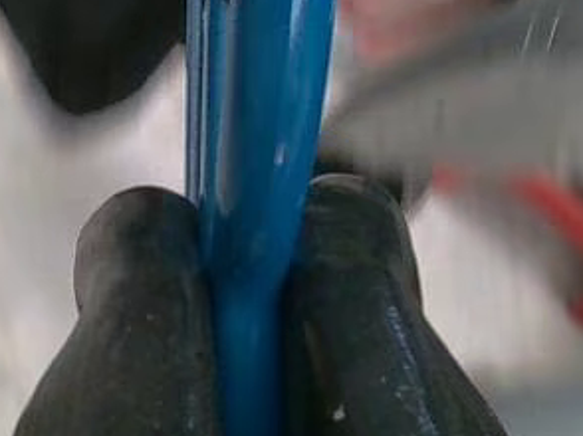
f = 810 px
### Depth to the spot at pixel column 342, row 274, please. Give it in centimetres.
around 7.3 cm

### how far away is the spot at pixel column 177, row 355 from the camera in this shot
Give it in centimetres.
around 6.4 cm

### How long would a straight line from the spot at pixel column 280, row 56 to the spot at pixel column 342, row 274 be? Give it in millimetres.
around 20 mm

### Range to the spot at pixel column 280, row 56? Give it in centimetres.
around 6.6 cm

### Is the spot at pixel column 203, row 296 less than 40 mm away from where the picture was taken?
nope

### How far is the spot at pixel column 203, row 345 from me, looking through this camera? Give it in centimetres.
around 6.7 cm

